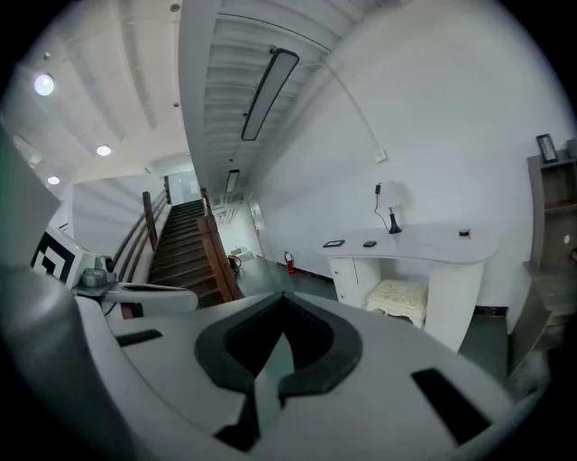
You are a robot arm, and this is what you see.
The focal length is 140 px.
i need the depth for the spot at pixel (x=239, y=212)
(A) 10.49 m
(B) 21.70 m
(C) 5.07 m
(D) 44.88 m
(C) 5.07 m
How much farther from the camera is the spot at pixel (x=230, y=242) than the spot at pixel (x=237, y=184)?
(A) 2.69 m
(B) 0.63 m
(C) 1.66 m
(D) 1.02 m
(D) 1.02 m
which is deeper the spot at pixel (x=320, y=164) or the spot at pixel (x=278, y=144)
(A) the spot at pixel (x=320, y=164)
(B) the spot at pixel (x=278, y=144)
(B) the spot at pixel (x=278, y=144)
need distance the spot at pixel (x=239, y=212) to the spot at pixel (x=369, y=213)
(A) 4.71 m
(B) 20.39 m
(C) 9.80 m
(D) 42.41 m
(A) 4.71 m
